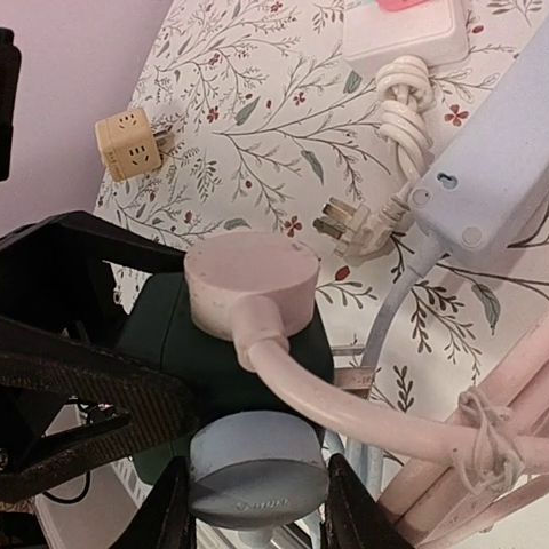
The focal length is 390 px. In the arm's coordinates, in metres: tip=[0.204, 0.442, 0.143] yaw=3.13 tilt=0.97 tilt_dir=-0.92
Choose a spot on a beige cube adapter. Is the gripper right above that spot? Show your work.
Beige cube adapter: pixel (126, 140)
Going straight down, the gripper lands at: (258, 474)
Error right in the image ≈ -0.235 m
Error up in the image ≈ 0.258 m
Image right, in the arm's axes = (cos(yaw), sin(yaw)) = (cos(3.13), sin(3.13)) = (-1.000, 0.012)
Image up, in the arm's axes = (-sin(yaw), cos(yaw)) = (-0.012, -1.000)
Move = error right · image right + error up · image up = -0.235 · (-1.000, 0.012) + 0.258 · (-0.012, -1.000) = (0.232, -0.261) m
Target = tip + move = (0.204, 0.442) + (0.232, -0.261) = (0.436, 0.181) m
Distance to move = √(0.232² + (-0.261)²) = 0.349 m
Lined up (within 0.02 m)? 0.349 ≥ 0.02, so no
